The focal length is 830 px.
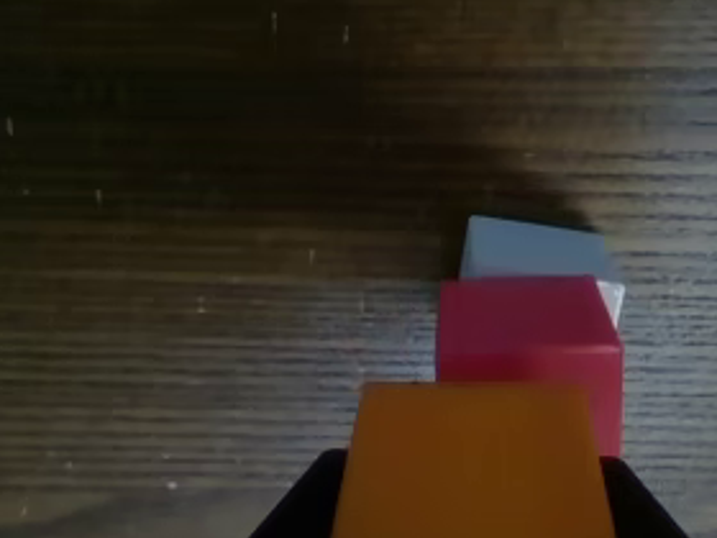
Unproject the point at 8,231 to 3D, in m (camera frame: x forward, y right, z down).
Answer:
(0.169, -0.066, -0.008)

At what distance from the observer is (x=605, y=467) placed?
9.3 centimetres

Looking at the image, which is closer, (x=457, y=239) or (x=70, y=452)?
(x=457, y=239)

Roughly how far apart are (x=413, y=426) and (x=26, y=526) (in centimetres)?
13.3

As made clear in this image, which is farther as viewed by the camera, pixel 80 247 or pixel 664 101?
pixel 80 247

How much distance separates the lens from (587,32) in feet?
0.47

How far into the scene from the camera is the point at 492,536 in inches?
3.05

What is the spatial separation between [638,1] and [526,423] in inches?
3.52

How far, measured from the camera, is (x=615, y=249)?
15.8 cm

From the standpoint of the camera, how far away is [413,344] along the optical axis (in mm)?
169

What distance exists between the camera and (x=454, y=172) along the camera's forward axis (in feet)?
0.51

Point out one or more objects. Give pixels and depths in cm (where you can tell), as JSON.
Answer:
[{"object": "red cube", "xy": [528, 367]}, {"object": "orange cube", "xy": [475, 523], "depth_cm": 7.9}, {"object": "pale grey cube", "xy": [533, 252], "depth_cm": 15.1}]

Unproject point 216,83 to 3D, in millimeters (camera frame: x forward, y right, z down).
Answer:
(155, -26, -34)

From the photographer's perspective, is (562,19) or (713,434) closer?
(562,19)

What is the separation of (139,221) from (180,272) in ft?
0.04

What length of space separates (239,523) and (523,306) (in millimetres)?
94

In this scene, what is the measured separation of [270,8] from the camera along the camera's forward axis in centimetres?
14.9

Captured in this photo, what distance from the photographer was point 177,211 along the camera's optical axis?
16.4 centimetres
